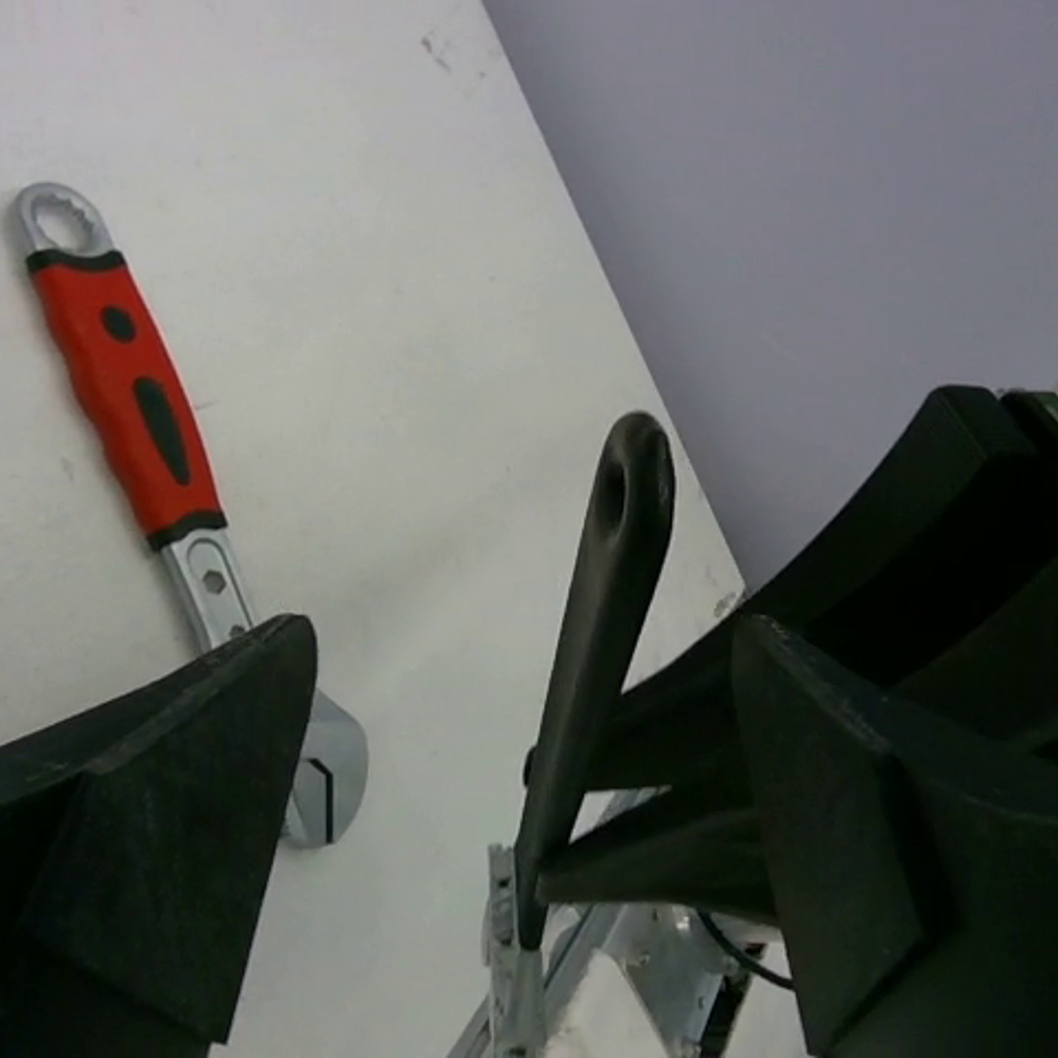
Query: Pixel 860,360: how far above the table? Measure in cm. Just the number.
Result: 13.8
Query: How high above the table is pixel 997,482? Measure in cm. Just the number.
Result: 25.9
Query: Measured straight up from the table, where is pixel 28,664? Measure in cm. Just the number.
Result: 0.0
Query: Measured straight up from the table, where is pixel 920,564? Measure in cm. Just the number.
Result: 24.3
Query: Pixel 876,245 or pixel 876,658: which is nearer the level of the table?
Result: pixel 876,245
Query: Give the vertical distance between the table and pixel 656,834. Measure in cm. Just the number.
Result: 18.8
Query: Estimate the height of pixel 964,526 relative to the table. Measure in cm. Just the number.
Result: 25.2
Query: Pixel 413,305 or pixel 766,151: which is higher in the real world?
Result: pixel 766,151
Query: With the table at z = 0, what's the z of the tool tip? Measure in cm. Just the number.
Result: 18.5
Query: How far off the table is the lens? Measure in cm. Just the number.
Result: 27.7
